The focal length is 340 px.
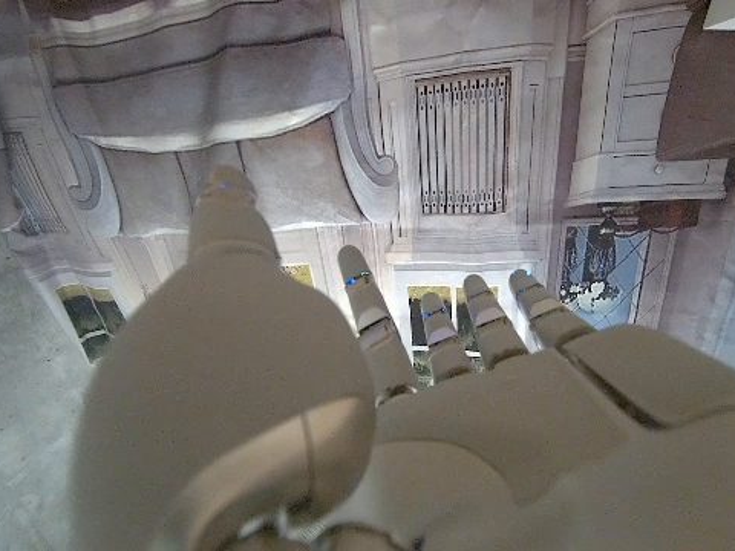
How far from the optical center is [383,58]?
20.50 inches

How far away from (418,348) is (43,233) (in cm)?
86.2

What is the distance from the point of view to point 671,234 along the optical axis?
48.1 cm

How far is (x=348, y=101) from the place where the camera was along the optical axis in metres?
0.556

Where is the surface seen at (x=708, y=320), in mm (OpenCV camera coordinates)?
(565, 69, 504)

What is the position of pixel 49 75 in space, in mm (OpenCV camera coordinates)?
(-563, -328, 690)

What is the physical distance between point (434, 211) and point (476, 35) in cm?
23.6

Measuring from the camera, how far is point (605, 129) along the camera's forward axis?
0.464 meters

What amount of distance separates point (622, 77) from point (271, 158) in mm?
538

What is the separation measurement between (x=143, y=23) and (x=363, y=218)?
462 mm

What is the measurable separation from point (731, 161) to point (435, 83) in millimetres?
430

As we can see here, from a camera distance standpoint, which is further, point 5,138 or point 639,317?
point 5,138

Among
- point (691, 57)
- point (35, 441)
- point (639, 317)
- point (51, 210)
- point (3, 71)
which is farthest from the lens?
point (35, 441)

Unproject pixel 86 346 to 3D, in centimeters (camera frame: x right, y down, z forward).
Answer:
(-71.3, 17.0, 95.6)

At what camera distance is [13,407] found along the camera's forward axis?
96.5cm

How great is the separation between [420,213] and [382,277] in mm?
136

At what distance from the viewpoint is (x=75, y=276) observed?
2.906 ft

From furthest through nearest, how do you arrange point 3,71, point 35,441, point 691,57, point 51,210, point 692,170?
point 35,441, point 51,210, point 3,71, point 692,170, point 691,57

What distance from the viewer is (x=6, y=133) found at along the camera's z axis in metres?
0.753

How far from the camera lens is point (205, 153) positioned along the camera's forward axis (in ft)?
2.161

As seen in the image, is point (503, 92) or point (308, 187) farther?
point (308, 187)

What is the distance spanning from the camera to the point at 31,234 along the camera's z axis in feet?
2.751
